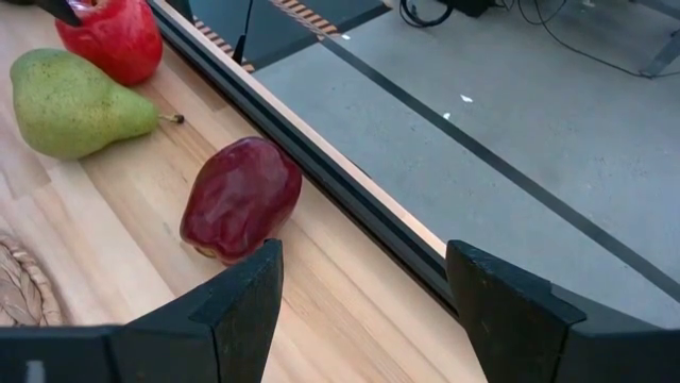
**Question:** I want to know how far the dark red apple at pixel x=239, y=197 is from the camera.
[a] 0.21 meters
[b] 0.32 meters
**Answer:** a

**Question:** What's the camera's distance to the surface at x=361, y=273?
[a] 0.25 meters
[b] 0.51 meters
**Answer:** a

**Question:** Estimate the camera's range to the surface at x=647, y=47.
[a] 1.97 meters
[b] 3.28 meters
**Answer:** a

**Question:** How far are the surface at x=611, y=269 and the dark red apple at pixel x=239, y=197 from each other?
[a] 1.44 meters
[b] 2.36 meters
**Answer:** a

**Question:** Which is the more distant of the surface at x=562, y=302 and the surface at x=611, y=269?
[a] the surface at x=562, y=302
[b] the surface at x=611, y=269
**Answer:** b

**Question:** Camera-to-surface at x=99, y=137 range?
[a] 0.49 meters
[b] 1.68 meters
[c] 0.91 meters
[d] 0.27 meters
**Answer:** d

